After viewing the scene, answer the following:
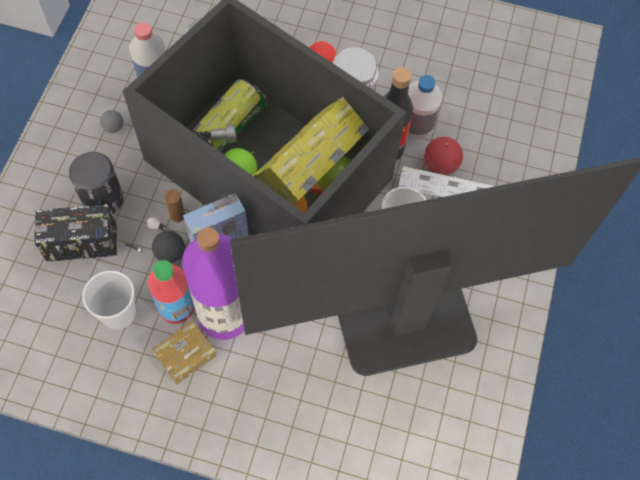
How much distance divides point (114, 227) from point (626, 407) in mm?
1472

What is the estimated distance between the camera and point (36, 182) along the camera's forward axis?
1.561 m

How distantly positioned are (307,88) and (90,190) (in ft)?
1.356

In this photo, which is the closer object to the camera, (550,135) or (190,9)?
(550,135)

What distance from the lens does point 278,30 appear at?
1.447 metres

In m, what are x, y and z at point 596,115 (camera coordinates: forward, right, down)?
(2.657, 0.855, -0.385)

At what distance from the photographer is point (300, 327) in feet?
4.777

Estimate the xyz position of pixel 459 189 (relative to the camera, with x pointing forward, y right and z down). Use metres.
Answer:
(1.536, 0.249, -0.090)

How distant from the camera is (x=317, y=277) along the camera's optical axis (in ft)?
3.932

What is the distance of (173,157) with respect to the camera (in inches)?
57.69

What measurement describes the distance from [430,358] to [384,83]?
0.562m

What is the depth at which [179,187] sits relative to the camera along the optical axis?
5.132ft

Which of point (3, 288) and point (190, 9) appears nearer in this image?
point (3, 288)

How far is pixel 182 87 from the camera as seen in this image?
1.513 m

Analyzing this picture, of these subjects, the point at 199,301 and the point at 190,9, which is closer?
the point at 199,301

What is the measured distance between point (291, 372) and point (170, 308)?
0.226 metres

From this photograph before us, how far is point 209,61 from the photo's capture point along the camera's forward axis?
5.044ft
